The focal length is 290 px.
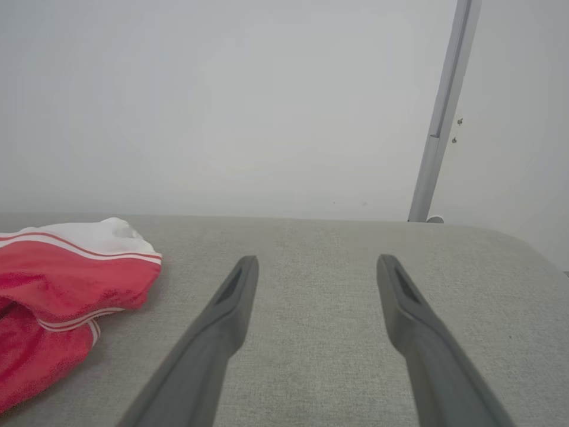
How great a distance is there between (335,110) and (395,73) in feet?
0.406

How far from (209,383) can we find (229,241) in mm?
327

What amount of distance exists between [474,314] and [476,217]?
1.569 ft

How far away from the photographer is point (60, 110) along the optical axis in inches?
21.99

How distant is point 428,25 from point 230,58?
1.126ft

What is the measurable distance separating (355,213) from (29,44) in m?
0.672

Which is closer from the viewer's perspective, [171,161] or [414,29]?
[414,29]

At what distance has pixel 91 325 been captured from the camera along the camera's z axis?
25.3cm

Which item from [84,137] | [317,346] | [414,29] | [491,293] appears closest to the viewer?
[317,346]

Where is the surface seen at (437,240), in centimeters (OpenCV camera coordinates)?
(22.0, 3.9, 40.4)

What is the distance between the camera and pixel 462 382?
58 mm

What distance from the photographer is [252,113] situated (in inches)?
21.60

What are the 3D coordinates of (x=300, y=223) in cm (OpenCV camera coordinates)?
(2.4, 1.5, 43.9)

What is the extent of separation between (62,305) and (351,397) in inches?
8.67

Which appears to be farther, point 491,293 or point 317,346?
point 491,293

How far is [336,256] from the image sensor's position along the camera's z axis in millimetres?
360

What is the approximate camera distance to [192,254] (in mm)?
363

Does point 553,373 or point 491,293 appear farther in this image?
point 491,293

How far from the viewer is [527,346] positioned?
0.245 m

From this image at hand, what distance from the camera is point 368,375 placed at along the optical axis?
0.739 feet

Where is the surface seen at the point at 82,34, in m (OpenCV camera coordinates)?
(-0.337, -0.299, 0.498)

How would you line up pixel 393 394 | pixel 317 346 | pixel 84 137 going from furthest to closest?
pixel 84 137
pixel 317 346
pixel 393 394

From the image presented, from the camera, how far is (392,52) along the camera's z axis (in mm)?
489
